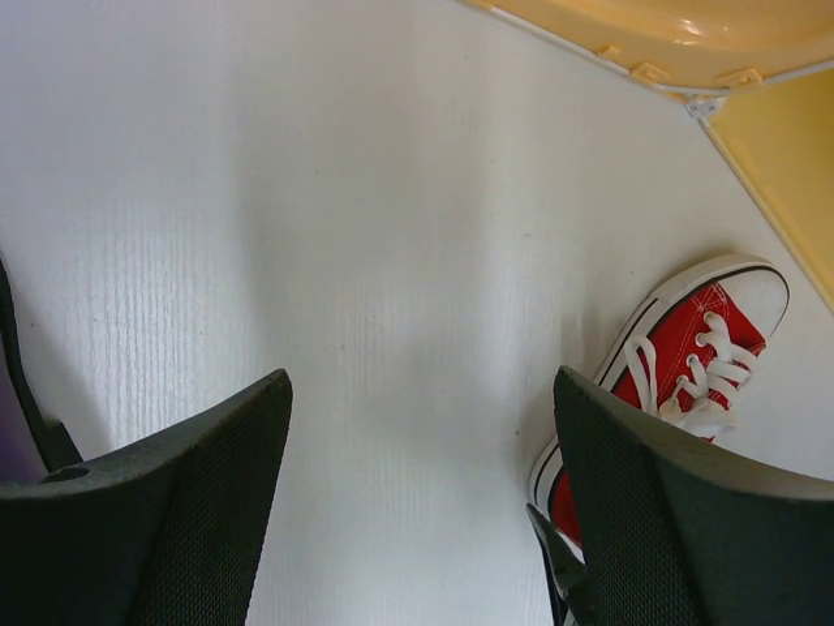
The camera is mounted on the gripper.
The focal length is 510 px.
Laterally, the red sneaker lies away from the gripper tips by 18.1 centimetres to the right.
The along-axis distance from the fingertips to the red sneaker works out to 12.0 centimetres.
